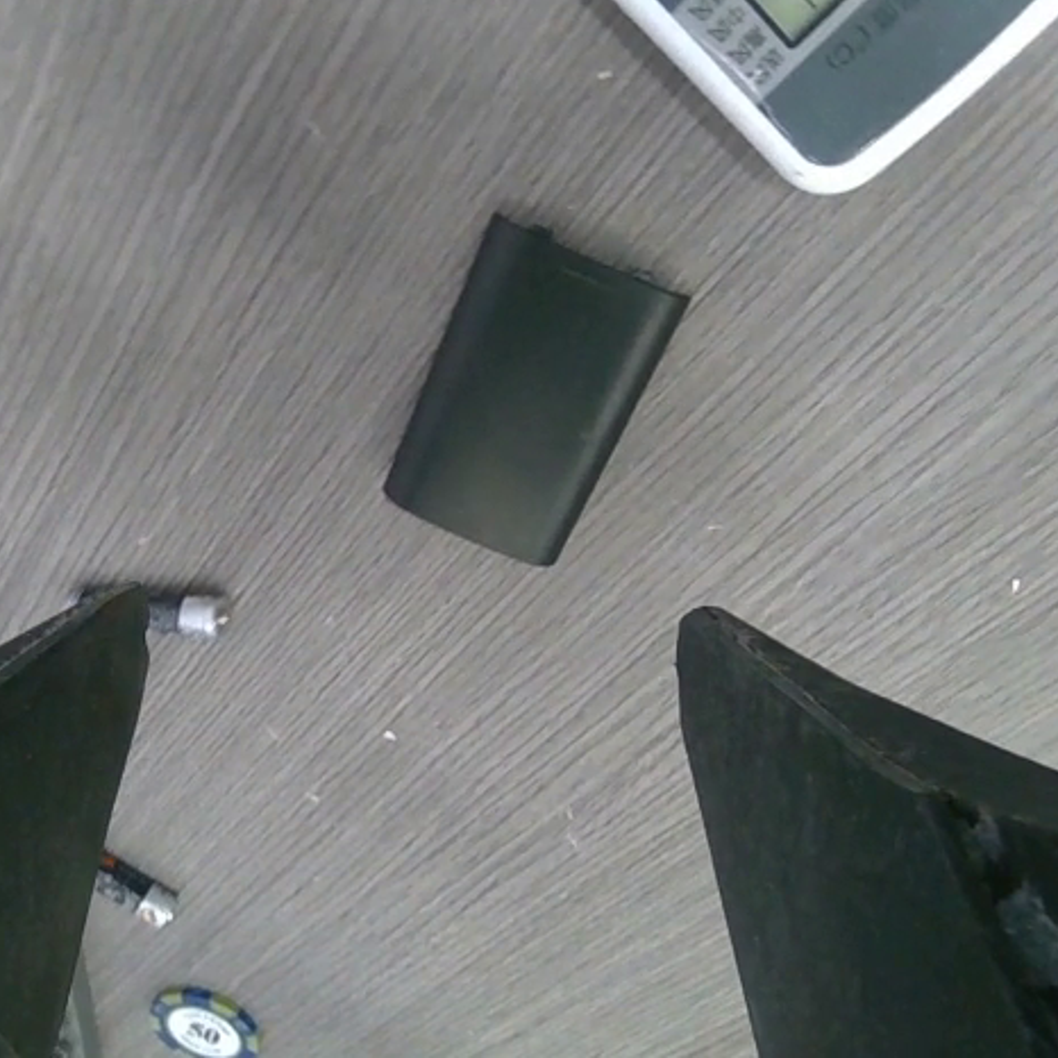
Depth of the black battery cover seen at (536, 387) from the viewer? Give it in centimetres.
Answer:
About 18.7 centimetres
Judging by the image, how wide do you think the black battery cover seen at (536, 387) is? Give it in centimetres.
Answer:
About 3.9 centimetres
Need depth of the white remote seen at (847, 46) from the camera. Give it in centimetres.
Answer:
About 14.2 centimetres
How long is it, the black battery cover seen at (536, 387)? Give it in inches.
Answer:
About 2.4 inches
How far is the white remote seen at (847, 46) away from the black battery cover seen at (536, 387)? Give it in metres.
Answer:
About 0.075 metres
